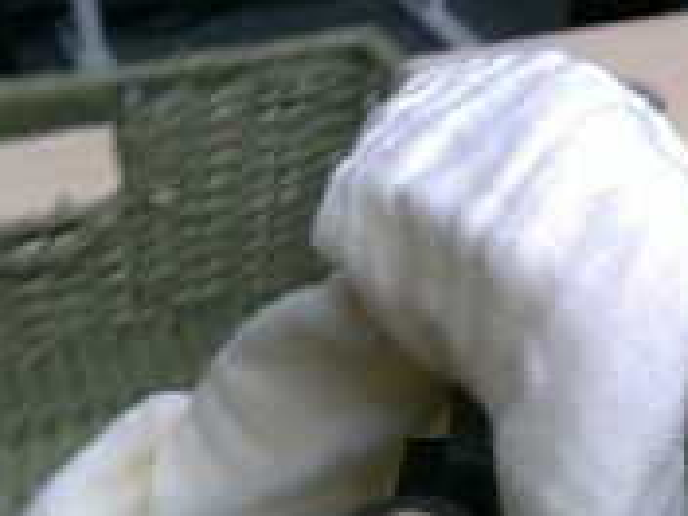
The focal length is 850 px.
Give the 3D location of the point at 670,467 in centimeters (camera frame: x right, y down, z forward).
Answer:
(3.0, 1.9, 7.4)

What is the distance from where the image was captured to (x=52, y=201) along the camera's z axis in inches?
16.75

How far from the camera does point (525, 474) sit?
0.254 ft

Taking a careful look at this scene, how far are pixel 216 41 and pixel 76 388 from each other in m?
1.628

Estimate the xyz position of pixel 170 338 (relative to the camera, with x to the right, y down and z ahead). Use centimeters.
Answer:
(-6.8, 3.3, 35.8)

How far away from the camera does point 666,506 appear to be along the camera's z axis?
0.073m

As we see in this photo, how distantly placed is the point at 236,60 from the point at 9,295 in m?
0.115

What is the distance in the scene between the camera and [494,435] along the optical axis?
8.3cm

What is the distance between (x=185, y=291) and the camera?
0.359 metres

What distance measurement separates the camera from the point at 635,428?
75 millimetres

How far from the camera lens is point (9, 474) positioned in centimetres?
30.9

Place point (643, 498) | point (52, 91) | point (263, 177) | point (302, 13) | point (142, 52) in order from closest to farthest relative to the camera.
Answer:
point (643, 498) → point (52, 91) → point (263, 177) → point (142, 52) → point (302, 13)

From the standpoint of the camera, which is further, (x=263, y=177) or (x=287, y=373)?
(x=263, y=177)

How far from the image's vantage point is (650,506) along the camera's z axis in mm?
73

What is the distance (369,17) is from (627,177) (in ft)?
6.526

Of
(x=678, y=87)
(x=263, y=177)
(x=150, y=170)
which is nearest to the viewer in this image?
(x=150, y=170)

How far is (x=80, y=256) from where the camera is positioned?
1.066 feet

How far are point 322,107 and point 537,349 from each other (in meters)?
0.255

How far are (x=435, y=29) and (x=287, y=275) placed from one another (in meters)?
1.669

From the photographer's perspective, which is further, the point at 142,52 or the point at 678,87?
the point at 142,52

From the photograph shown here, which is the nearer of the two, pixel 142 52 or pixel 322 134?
pixel 322 134

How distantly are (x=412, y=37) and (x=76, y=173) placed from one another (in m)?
1.607

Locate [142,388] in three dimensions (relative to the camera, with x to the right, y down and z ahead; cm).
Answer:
(-7.4, 5.0, 33.7)
